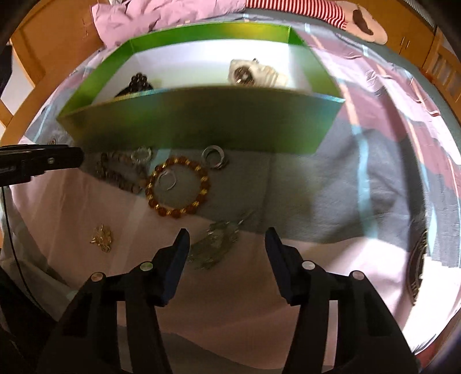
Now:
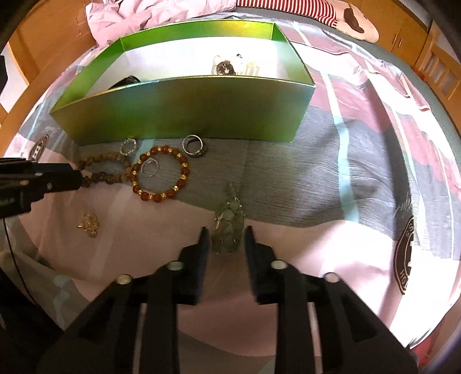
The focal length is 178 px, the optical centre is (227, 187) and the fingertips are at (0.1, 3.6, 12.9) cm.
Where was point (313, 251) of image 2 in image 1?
[332, 267]
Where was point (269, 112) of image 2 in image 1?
[293, 124]
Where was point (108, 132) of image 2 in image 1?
[119, 140]
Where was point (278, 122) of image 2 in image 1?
[302, 136]
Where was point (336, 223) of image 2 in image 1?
[356, 240]
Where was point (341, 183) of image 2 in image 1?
[361, 197]
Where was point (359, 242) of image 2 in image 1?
[375, 257]
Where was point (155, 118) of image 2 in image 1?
[170, 127]
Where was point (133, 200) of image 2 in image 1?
[149, 215]
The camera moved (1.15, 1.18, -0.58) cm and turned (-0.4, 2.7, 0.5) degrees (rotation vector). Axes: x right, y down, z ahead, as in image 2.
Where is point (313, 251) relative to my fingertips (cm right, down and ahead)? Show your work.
Match in image 1: (332, 267)
Lens distortion: too large to triangulate
Depth ≈ 12.0 cm
Right of the camera ≈ 6.7 cm
Down from the camera ≈ 4.9 cm
Offset = (right, down, depth) - fingertips = (6.7, 4.9, 12.0) - (0.1, 3.6, 12.9) = (6.6, 1.3, -0.9) cm
Between the fingers? no
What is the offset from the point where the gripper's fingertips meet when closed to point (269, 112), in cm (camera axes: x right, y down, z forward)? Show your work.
Match in image 1: (293, 124)
Lens distortion: too large to triangulate
Depth ≈ 13.2 cm
Right of the camera ≈ 3.4 cm
Down from the camera ≈ -6.1 cm
Offset = (right, down, depth) - fingertips = (3.4, -6.1, 13.2) - (0.1, 3.6, 12.9) = (3.3, -9.7, 0.3) cm
Between the fingers? no
